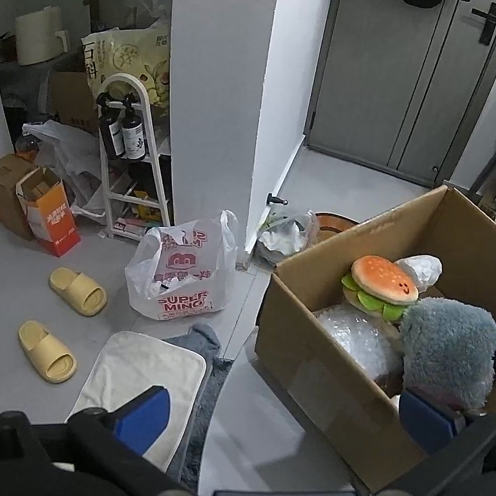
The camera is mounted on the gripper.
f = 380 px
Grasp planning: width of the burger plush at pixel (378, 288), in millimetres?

roughly 48 mm

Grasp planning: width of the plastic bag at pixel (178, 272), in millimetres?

roughly 287 mm

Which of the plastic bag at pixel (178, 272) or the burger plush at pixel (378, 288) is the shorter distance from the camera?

the burger plush

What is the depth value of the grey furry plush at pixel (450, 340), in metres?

roughly 0.219 m

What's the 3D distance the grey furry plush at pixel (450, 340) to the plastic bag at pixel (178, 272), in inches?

roughly 33.3 in

